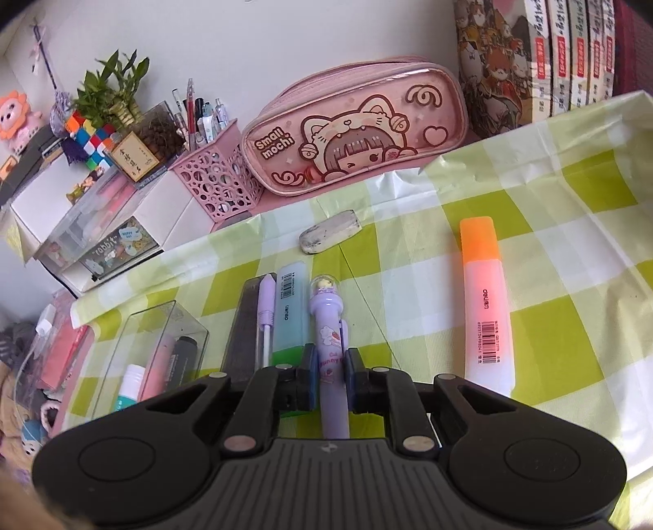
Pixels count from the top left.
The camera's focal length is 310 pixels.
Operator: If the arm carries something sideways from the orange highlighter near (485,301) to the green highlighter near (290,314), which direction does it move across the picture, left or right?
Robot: left
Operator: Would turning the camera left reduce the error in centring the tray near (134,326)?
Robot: yes
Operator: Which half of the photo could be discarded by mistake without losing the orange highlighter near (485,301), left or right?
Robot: left
